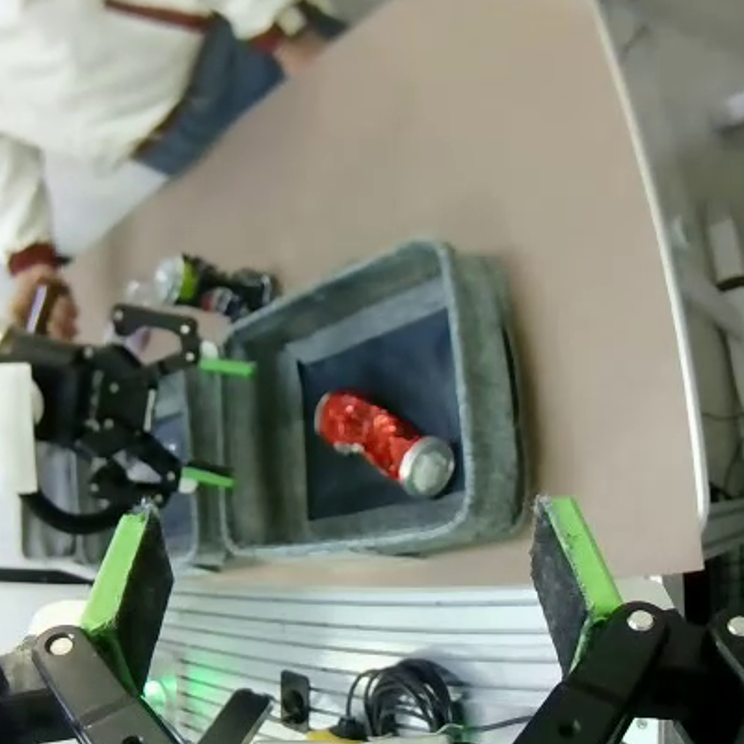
The red can at column 417, row 460 measures 44 millimeters across.
In this image, the depth of the red can at column 417, row 460 is roughly 500 millimeters.
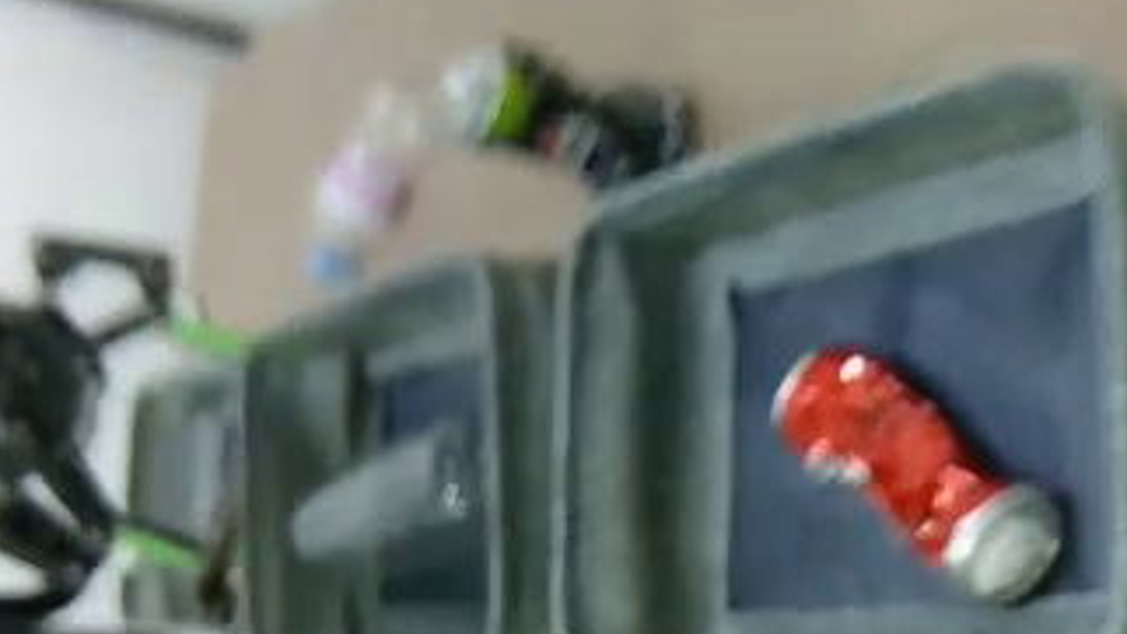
In this image, the depth of the red can at column 862, row 429 is roughly 504 millimeters.
